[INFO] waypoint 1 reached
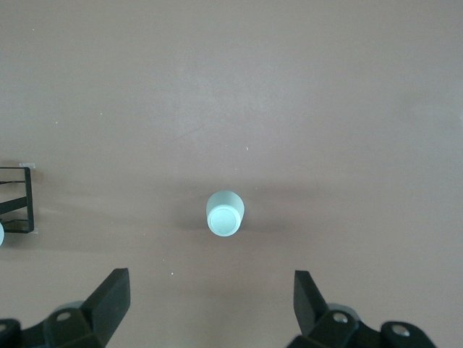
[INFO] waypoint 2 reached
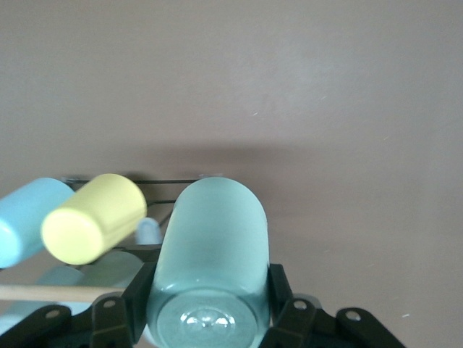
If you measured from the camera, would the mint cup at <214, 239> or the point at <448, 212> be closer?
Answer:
the mint cup at <214, 239>
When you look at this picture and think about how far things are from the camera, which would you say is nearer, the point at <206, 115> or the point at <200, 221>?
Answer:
the point at <200, 221>
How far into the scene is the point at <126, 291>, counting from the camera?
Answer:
about 125 millimeters
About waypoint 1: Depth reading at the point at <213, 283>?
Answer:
about 582 millimeters
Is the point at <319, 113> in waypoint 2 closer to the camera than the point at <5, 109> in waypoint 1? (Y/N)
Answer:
Y
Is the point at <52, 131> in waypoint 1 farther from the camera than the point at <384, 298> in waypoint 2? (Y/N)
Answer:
Y
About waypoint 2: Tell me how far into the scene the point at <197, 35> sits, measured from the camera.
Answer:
about 352 millimeters
